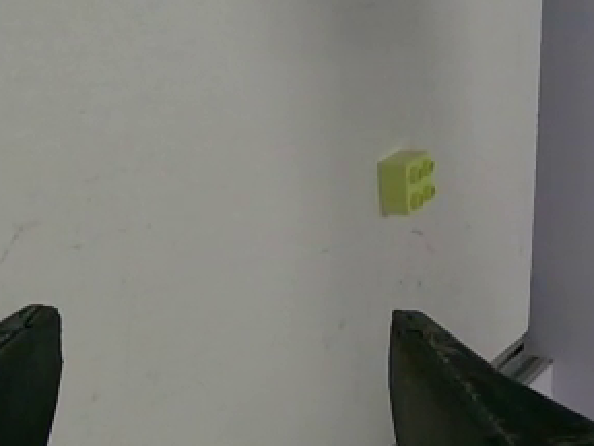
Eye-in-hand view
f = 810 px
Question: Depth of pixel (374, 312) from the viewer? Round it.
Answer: 51 cm

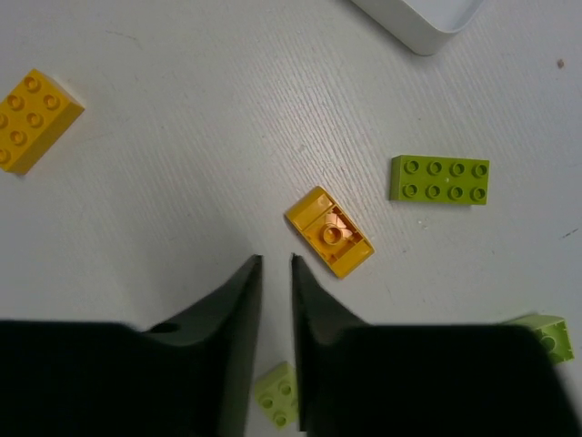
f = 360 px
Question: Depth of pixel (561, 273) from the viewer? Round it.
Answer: 27 cm

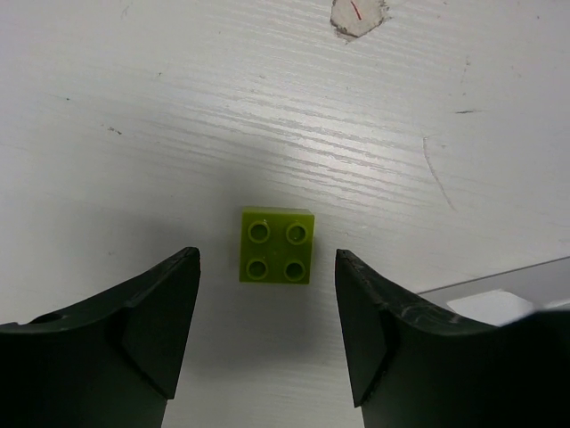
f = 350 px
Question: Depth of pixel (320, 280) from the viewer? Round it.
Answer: 18 cm

